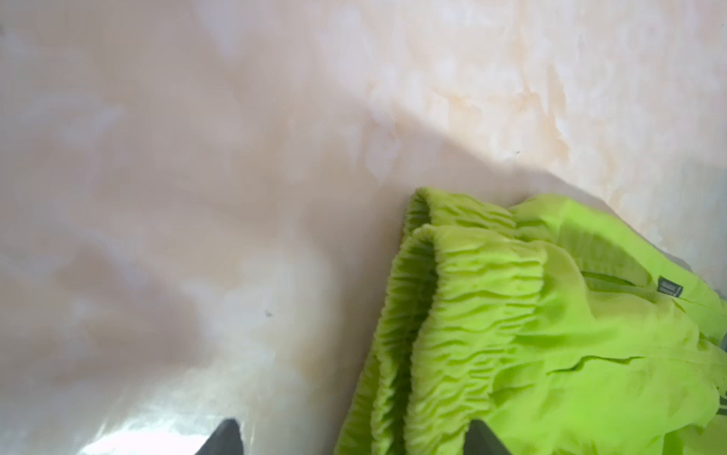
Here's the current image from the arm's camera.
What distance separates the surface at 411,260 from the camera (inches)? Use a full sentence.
The camera sees the surface at 411,260 at a depth of 5.1 in.
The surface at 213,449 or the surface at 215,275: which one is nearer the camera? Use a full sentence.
Between the surface at 213,449 and the surface at 215,275, the one more in the foreground is the surface at 213,449.
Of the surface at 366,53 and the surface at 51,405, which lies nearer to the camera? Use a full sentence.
Between the surface at 366,53 and the surface at 51,405, the one closer to the camera is the surface at 51,405.
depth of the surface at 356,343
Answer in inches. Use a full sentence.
In this image, the depth of the surface at 356,343 is roughly 5.6 in.
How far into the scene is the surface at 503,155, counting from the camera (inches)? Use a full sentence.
Along the camera's viewing axis, the surface at 503,155 is 6.8 in out.
